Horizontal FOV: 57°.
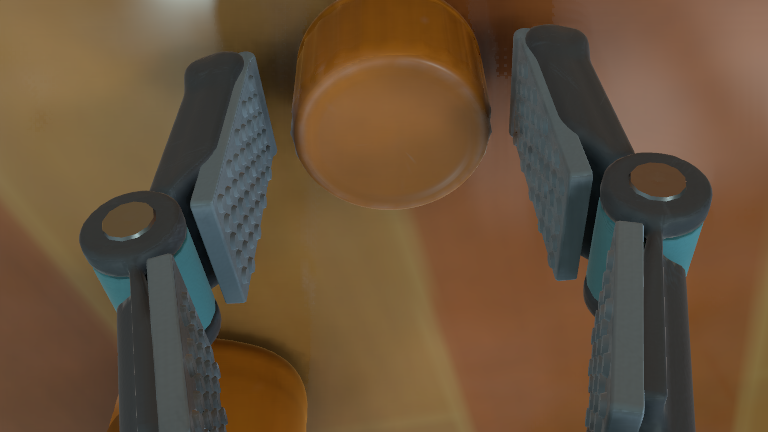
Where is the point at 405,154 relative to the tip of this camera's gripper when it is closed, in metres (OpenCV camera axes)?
(0.003, 0.004, 0.003)

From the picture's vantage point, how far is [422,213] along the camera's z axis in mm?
182

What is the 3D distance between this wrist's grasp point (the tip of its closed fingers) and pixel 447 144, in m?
0.012

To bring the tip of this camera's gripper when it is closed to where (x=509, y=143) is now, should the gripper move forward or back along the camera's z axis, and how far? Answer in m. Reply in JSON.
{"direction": "forward", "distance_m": 0.031}

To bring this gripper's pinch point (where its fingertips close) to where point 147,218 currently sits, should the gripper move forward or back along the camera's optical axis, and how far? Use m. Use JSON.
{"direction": "back", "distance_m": 0.033}

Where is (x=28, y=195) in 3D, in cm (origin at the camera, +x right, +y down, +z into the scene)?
(-8.8, -0.5, 17.5)

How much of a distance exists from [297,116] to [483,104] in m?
0.034

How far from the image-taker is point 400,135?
0.135 meters

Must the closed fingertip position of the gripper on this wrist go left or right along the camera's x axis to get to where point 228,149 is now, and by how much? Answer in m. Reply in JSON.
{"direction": "left", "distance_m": 0.027}

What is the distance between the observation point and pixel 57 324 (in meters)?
0.211

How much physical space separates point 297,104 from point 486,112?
35 millimetres

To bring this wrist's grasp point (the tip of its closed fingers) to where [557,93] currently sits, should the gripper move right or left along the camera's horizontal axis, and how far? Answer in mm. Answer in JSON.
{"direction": "right", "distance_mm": 28}

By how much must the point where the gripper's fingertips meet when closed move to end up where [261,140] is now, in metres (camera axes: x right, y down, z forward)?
(-0.025, 0.002, 0.002)

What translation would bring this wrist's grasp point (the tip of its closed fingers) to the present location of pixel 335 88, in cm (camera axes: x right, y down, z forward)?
(-1.0, -0.6, -0.8)

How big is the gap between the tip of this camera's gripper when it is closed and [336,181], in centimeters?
1.6

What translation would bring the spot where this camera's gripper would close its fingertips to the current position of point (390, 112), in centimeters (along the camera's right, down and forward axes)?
(0.0, -0.3, -0.4)

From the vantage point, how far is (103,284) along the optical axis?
0.104 metres

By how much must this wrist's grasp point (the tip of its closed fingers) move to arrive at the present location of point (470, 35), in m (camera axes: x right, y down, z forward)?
(0.016, -0.020, 0.008)

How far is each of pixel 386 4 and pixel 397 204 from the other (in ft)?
0.131

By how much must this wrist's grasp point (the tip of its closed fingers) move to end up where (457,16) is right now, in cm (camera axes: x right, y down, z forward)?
(1.4, -2.4, 0.7)
